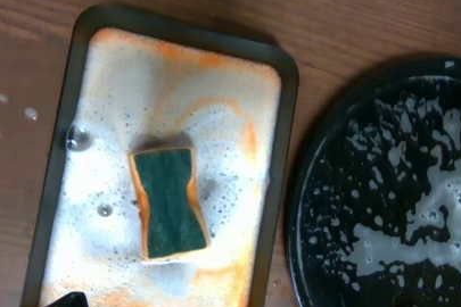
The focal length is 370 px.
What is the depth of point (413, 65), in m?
0.377
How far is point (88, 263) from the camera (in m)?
0.310
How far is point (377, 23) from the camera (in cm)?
38.6
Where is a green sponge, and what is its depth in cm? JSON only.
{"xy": [170, 201], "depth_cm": 30.3}
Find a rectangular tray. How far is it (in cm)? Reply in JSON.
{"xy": [285, 148], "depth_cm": 34.9}
